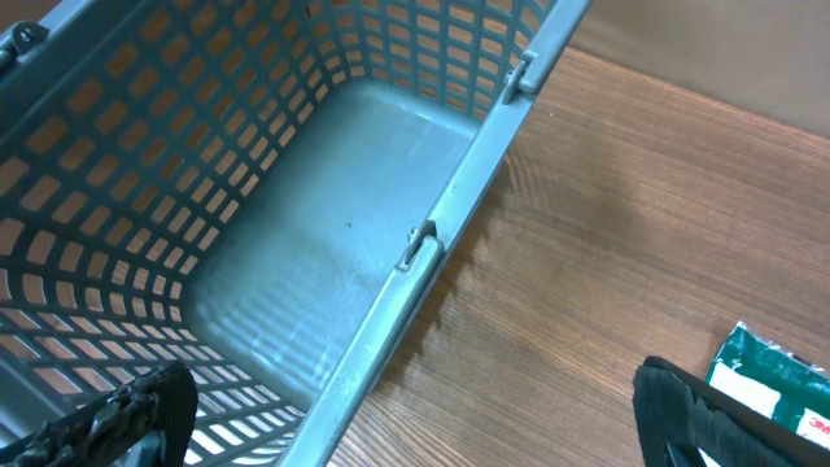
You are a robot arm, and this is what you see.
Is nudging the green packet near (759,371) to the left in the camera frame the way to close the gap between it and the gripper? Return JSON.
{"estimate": "yes"}
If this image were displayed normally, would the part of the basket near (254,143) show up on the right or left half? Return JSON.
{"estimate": "left"}
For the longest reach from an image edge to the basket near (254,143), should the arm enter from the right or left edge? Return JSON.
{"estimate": "right"}
